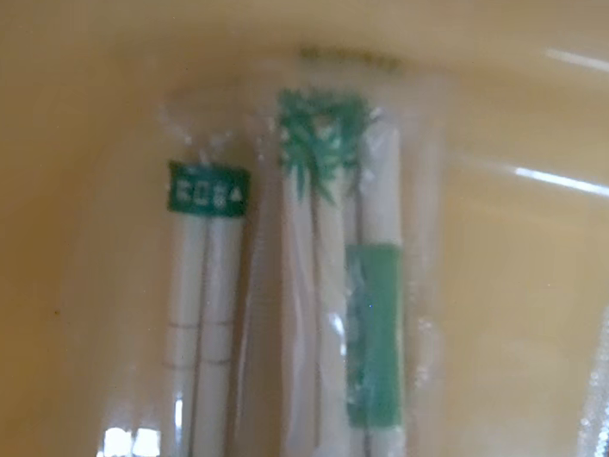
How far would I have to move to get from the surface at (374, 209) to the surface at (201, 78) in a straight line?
They're about 3 centimetres apart.
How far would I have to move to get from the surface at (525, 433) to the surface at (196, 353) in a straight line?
They're about 5 centimetres apart.
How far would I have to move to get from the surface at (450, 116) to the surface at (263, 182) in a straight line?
They're about 3 centimetres apart.
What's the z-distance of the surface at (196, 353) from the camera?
The surface at (196, 353) sits about 9 centimetres away.
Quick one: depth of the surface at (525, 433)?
9 centimetres from the camera.
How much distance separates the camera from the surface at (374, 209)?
Maybe 8 centimetres.
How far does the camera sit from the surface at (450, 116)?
The camera is 8 centimetres from the surface at (450, 116).
